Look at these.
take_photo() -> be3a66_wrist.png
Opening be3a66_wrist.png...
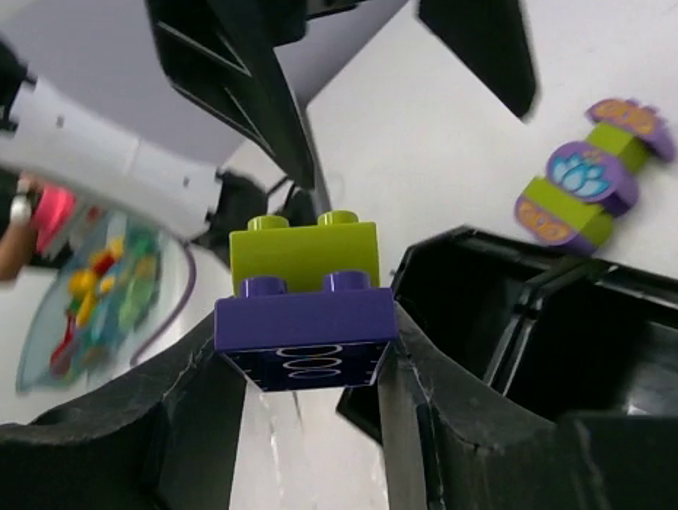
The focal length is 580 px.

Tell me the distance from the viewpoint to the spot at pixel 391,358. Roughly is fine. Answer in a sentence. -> From where the picture was taken, the spot at pixel 391,358 is about 106 mm away.
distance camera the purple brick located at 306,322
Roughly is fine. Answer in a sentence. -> The purple brick located at 306,322 has a depth from the camera of 101 mm.
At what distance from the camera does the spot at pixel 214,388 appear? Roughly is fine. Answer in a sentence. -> From the lens, the spot at pixel 214,388 is about 102 mm away.
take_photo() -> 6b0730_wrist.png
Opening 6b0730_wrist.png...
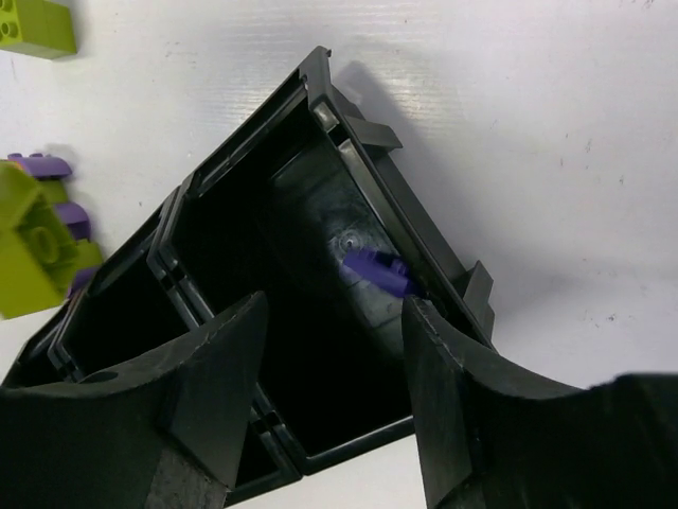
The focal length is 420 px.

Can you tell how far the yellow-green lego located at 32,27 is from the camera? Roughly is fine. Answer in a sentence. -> The z-distance from the camera to the yellow-green lego located at 32,27 is 278 mm.
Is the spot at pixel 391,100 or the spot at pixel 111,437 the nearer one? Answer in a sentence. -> The nearer to the camera, of the spot at pixel 391,100 and the spot at pixel 111,437, is the spot at pixel 111,437.
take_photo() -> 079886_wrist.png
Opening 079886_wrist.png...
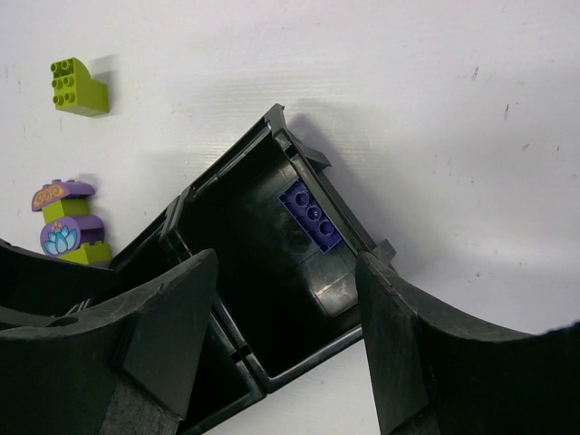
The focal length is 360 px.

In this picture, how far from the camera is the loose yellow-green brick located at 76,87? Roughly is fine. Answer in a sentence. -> In this image, the depth of the loose yellow-green brick located at 76,87 is roughly 352 mm.
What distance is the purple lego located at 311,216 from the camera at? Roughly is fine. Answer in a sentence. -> Along the camera's viewing axis, the purple lego located at 311,216 is 300 mm out.
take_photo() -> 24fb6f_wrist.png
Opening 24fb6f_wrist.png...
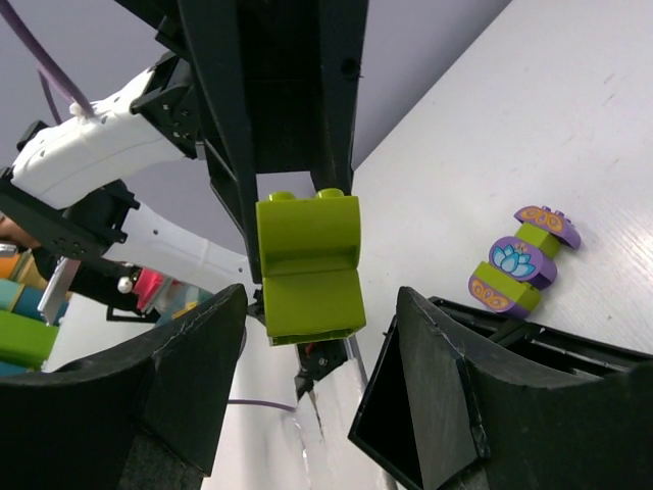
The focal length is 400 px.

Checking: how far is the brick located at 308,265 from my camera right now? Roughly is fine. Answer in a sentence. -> The estimated depth of the brick located at 308,265 from the camera is 129 mm.
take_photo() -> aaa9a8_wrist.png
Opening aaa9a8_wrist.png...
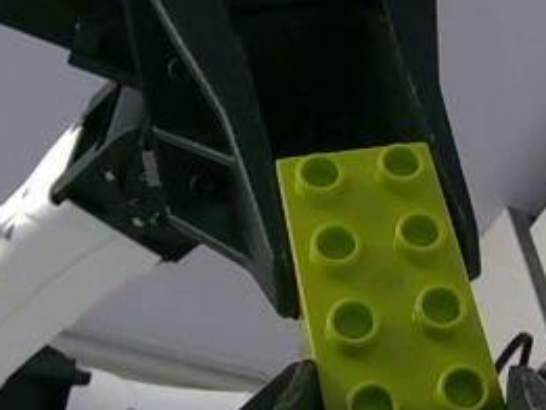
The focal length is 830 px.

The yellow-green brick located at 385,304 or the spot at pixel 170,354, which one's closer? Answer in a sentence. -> Between the spot at pixel 170,354 and the yellow-green brick located at 385,304, the one more in the foreground is the yellow-green brick located at 385,304.
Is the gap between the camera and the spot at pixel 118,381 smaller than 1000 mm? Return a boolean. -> true
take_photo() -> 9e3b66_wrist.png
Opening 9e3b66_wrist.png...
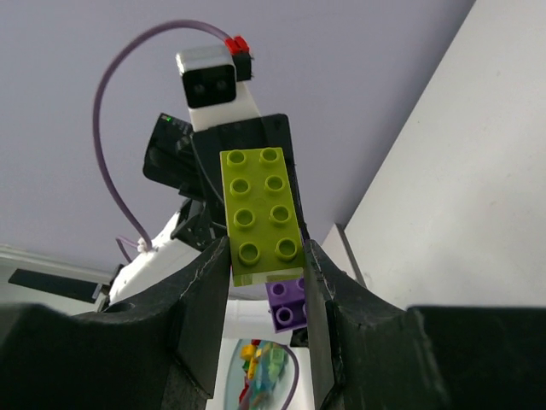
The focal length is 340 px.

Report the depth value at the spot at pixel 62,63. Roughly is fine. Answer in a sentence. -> The camera sees the spot at pixel 62,63 at a depth of 607 mm.
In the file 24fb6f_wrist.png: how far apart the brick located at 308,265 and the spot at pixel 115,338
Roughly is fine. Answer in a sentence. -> Measured point to point, the brick located at 308,265 and the spot at pixel 115,338 are 1855 mm apart.
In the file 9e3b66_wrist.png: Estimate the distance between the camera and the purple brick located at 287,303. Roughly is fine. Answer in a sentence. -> The estimated depth of the purple brick located at 287,303 from the camera is 196 mm.
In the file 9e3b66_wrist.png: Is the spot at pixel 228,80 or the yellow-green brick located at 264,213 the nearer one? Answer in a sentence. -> In the comparison between the spot at pixel 228,80 and the yellow-green brick located at 264,213, the closer to the camera is the yellow-green brick located at 264,213.
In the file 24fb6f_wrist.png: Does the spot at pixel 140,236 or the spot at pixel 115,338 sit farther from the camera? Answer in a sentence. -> Depth comparison of the spot at pixel 140,236 and the spot at pixel 115,338: the farther is the spot at pixel 115,338.
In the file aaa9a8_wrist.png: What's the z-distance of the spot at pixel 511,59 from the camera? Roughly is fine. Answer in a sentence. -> The depth of the spot at pixel 511,59 is 684 mm.
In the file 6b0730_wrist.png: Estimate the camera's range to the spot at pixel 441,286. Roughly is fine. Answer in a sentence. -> Relative to the camera, the spot at pixel 441,286 sits at a depth of 163 mm.
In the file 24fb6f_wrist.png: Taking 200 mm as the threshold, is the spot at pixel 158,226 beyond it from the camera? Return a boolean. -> true
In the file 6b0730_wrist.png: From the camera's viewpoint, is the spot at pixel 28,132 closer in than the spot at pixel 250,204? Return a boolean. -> false
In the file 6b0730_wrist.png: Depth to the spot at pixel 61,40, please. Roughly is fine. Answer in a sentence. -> From where the picture was taken, the spot at pixel 61,40 is about 295 mm away.
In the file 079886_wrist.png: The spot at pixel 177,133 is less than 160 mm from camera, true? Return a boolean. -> false
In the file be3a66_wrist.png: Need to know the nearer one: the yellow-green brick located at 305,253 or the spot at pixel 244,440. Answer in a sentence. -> Between the yellow-green brick located at 305,253 and the spot at pixel 244,440, the one closer to the camera is the yellow-green brick located at 305,253.
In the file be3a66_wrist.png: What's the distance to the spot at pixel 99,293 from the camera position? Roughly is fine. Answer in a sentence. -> The spot at pixel 99,293 sits 980 mm from the camera.
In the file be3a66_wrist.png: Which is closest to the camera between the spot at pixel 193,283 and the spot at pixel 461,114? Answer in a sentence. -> Out of the spot at pixel 193,283 and the spot at pixel 461,114, closest to the camera is the spot at pixel 461,114.
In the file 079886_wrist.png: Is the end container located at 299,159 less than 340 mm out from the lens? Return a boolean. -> true
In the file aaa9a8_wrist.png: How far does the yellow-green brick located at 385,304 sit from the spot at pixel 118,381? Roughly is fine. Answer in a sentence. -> The spot at pixel 118,381 and the yellow-green brick located at 385,304 sit about 398 mm from each other.
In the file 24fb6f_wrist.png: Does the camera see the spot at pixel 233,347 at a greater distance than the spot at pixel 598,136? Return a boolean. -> false
